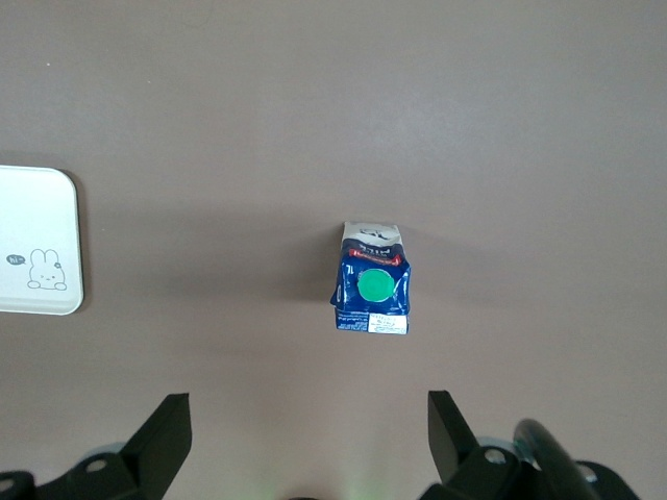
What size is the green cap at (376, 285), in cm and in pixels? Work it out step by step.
True span ≈ 3.5 cm
Opposite edges: (357, 285), (394, 285)
Apparent span = 394 - 357 = 37 px
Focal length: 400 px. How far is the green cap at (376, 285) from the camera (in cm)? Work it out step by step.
Depth = focal length · true span / apparent span = 400 · 3.5 / 37 = 37.8 cm
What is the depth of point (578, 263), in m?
0.58
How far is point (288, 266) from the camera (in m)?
0.60
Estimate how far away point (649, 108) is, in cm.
53.5
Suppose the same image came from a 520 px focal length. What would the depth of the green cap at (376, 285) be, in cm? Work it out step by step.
Depth = focal length · true span / apparent span = 520 · 3.5 / 37 = 49.2 cm
